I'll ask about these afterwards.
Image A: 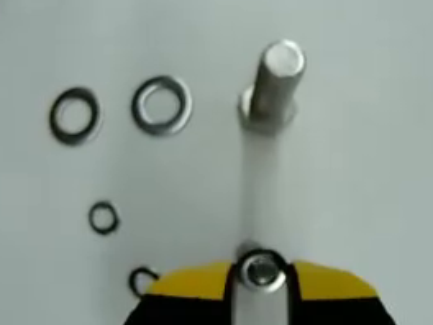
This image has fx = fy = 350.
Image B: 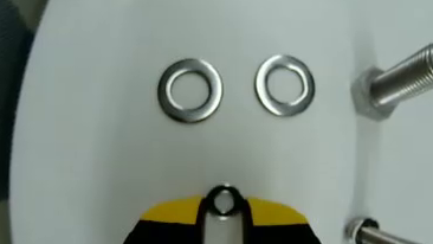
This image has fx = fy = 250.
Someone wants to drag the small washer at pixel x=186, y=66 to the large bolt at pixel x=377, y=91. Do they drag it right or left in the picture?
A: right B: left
A
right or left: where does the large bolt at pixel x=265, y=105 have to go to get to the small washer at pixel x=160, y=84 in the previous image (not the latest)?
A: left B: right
A
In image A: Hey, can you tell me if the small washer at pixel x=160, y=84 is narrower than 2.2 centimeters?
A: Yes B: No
B
